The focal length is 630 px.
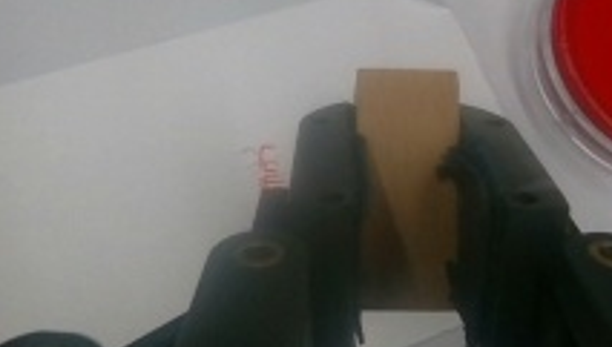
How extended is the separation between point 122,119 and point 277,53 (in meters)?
0.05

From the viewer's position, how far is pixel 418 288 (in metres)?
0.09

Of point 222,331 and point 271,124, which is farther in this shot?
point 271,124

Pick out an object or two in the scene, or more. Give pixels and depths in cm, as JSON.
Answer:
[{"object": "small brown wooden block", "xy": [406, 173], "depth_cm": 9.5}]

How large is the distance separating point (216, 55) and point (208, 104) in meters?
0.01

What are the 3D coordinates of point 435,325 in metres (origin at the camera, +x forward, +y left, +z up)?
(0.165, -0.034, -0.040)

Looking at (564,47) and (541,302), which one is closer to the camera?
(541,302)

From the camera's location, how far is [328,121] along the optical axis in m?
0.10

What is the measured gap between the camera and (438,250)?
94 millimetres

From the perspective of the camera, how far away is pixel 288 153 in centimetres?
17.5

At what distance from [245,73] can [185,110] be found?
0.79 inches

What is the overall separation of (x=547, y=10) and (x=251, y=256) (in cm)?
14.5

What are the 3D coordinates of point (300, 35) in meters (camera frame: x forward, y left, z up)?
(0.185, 0.001, 0.041)

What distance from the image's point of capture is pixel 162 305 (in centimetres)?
16.3

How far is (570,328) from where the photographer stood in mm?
69

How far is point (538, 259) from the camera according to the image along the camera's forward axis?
0.08 meters

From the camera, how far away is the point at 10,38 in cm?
18.1

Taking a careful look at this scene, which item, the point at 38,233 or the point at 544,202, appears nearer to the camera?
the point at 544,202
